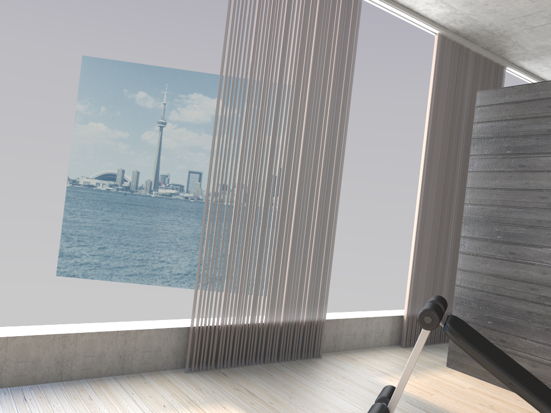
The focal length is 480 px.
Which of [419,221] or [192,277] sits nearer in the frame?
[419,221]

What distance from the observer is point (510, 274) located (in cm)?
335

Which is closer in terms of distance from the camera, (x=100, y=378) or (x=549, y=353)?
(x=100, y=378)

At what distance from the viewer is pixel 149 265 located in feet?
105

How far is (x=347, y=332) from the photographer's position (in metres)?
3.79

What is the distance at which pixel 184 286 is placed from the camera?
32.3 meters

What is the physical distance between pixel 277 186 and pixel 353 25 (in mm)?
1365

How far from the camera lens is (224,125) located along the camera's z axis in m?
2.95

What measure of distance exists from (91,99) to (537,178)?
3240 cm

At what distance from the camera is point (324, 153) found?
346 centimetres

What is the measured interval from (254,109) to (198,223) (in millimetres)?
29795

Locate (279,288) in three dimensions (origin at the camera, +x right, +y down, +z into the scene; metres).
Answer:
(0.03, 0.56, 3.28)

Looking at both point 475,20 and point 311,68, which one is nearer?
point 311,68

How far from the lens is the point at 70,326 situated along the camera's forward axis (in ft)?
8.87

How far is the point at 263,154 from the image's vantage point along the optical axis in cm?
313

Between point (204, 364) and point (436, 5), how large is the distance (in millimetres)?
3137

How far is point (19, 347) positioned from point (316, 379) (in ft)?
5.69

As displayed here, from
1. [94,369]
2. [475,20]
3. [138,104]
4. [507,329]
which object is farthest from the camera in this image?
[138,104]

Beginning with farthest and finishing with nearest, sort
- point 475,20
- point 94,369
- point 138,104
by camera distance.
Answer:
point 138,104 → point 475,20 → point 94,369

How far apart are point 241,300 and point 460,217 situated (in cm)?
243

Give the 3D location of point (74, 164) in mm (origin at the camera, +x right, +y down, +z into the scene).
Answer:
(-13299, -2795, 31575)

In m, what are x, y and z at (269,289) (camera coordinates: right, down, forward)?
(-0.04, 0.56, 3.23)

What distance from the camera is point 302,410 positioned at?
2.56 metres
